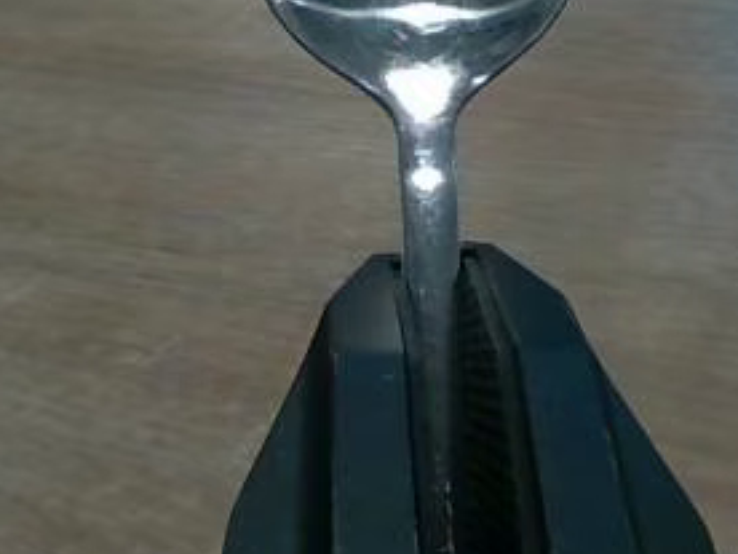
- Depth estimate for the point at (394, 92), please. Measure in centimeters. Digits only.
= 11.9
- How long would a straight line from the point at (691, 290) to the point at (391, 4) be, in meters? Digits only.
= 0.112
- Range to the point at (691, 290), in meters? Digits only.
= 0.209
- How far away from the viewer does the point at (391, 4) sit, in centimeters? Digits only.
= 11.8
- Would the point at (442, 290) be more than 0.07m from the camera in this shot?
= yes
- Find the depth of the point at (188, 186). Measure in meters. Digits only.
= 0.263
